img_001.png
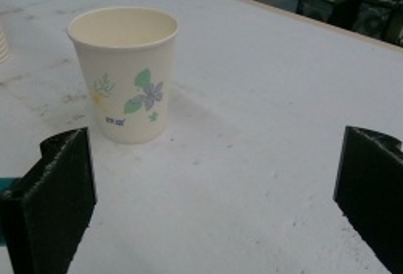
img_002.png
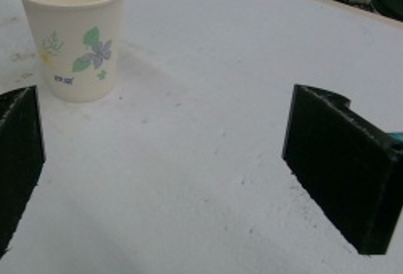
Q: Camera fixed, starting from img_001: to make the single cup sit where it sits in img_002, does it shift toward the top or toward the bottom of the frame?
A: toward the top
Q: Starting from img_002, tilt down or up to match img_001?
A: up
